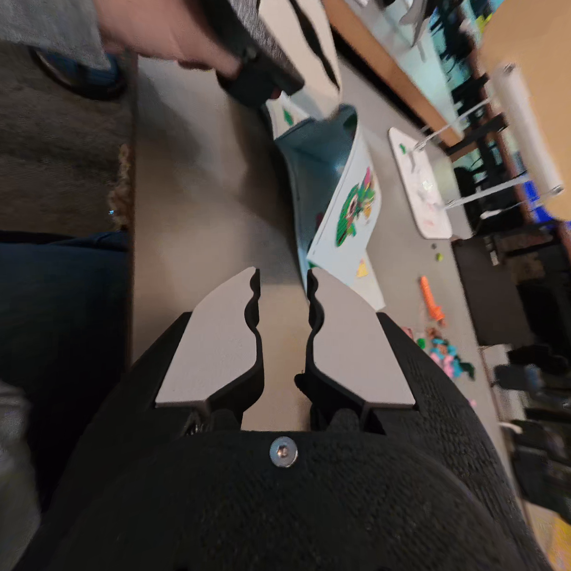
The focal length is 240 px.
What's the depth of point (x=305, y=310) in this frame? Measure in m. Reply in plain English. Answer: In this image, the depth of point (x=305, y=310) is roughly 0.228 m.
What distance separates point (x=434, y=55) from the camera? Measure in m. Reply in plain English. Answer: The estimated depth of point (x=434, y=55) from the camera is 0.674 m.
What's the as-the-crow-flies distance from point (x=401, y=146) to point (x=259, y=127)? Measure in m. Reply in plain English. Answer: The distance separating point (x=401, y=146) and point (x=259, y=127) is roughly 0.352 m.
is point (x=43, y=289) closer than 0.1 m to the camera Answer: No.
